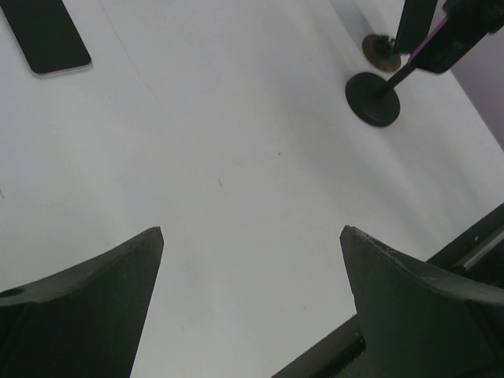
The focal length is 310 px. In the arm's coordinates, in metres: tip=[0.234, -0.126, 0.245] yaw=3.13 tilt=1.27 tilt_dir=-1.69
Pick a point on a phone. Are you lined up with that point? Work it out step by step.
Phone: pixel (42, 27)
Going straight down, the gripper lands at: (187, 275)
Gap right in the picture: about -0.205 m
Gap up in the picture: about 0.298 m
Picture right, in the arm's axes = (cos(yaw), sin(yaw)) = (cos(3.13), sin(3.13)) = (-1.000, 0.012)
Picture up, in the arm's axes = (-sin(yaw), cos(yaw)) = (-0.012, -1.000)
Move = gap right * picture right + gap up * picture up = -0.205 * (-1.000, 0.012) + 0.298 * (-0.012, -1.000) = (0.201, -0.300) m
Target = tip + move = (0.234, -0.126) + (0.201, -0.300) = (0.435, -0.426) m
Distance to move = sqrt(0.201^2 + (-0.300)^2) = 0.361 m
Lined up (within 0.02 m)? 0.361 >= 0.02, so no
